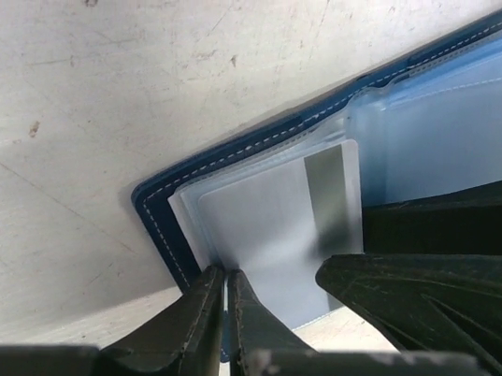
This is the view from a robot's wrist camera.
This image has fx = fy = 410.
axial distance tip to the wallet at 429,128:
4.2 cm
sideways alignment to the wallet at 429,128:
Right: 7.5 cm
